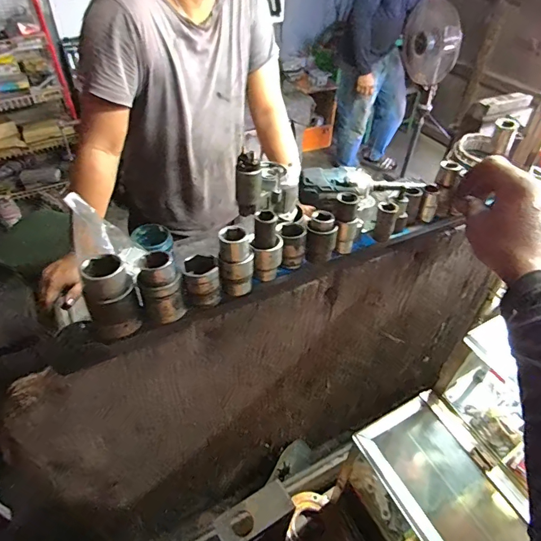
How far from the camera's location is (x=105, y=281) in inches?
11.66

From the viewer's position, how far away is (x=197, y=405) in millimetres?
447

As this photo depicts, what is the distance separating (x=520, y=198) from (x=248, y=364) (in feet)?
1.025

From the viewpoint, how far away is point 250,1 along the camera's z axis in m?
0.993

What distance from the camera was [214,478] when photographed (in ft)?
1.936

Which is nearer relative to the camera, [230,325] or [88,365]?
[88,365]

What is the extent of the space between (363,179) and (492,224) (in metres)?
0.360

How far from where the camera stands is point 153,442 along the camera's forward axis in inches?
17.62

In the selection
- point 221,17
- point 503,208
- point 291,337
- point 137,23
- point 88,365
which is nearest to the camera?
point 88,365

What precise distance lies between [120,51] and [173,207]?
1.410 ft

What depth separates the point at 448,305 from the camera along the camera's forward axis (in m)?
0.628

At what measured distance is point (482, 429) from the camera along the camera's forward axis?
1.563 ft

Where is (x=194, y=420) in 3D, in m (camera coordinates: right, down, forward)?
(-0.087, 0.172, 0.466)

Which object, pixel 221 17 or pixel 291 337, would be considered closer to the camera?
pixel 291 337

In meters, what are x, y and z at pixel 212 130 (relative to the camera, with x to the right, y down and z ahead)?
(-0.149, -0.360, 1.041)

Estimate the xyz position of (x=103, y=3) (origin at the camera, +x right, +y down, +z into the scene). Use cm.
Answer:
(-32.3, -51.6, 78.6)

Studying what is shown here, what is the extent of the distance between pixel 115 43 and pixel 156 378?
28.68 inches

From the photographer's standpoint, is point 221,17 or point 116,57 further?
point 221,17

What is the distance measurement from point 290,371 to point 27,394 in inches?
11.19

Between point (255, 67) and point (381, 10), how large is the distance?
1697 mm

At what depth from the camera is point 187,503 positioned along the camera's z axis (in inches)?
23.47

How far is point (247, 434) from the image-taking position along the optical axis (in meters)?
0.552

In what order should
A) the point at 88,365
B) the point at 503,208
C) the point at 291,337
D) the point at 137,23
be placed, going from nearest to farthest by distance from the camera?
the point at 88,365
the point at 503,208
the point at 291,337
the point at 137,23
